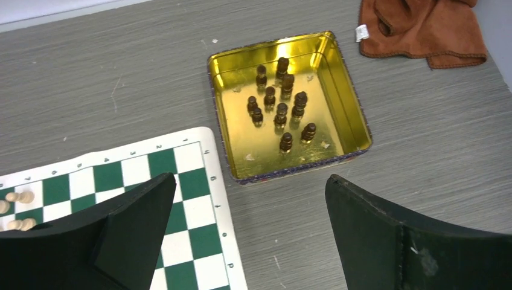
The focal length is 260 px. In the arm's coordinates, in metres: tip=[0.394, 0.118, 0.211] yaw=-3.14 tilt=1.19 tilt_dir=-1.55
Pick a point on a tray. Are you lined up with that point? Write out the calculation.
Tray: pixel (260, 162)
Going straight down, the gripper lands at: (257, 210)
Gap right in the image: about 0.004 m
Gap up in the image: about 0.062 m
Image right, in the arm's axes = (cos(yaw), sin(yaw)) = (cos(-3.14), sin(-3.14)) = (-1.000, -0.002)
Image up, in the arm's axes = (-sin(yaw), cos(yaw)) = (0.002, -1.000)
Move = gap right * image right + gap up * image up = 0.004 * (-1.000, -0.002) + 0.062 * (0.002, -1.000) = (-0.004, -0.062) m
New position = tip + move = (0.394, 0.118) + (-0.004, -0.062) = (0.390, 0.056) m
Length of the move = sqrt((-0.004)^2 + (-0.062)^2) = 0.062 m
Lined up (within 0.02 m)? 0.062 >= 0.02, so no
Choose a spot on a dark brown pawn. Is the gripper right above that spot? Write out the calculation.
Dark brown pawn: pixel (285, 144)
Going straight down, the gripper lands at: (257, 210)
Gap right in the image: about 0.037 m
Gap up in the image: about 0.082 m
Image right, in the arm's axes = (cos(yaw), sin(yaw)) = (cos(-3.14), sin(-3.14)) = (-1.000, -0.002)
Image up, in the arm's axes = (-sin(yaw), cos(yaw)) = (0.002, -1.000)
Move = gap right * image right + gap up * image up = 0.037 * (-1.000, -0.002) + 0.082 * (0.002, -1.000) = (-0.037, -0.082) m
New position = tip + move = (0.394, 0.118) + (-0.037, -0.082) = (0.357, 0.036) m
Length of the move = sqrt((-0.037)^2 + (-0.082)^2) = 0.090 m
Lined up (within 0.02 m)? 0.090 >= 0.02, so no
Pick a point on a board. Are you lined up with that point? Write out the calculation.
Board: pixel (70, 184)
Going straight down, the gripper lands at: (257, 210)
Gap right in the image: about -0.254 m
Gap up in the image: about 0.034 m
Image right, in the arm's axes = (cos(yaw), sin(yaw)) = (cos(-3.14), sin(-3.14)) = (-1.000, -0.002)
Image up, in the arm's axes = (-sin(yaw), cos(yaw)) = (0.002, -1.000)
Move = gap right * image right + gap up * image up = -0.254 * (-1.000, -0.002) + 0.034 * (0.002, -1.000) = (0.254, -0.033) m
New position = tip + move = (0.394, 0.118) + (0.254, -0.033) = (0.648, 0.085) m
Length of the move = sqrt(0.254^2 + (-0.033)^2) = 0.256 m
Lined up (within 0.02 m)? 0.256 >= 0.02, so no
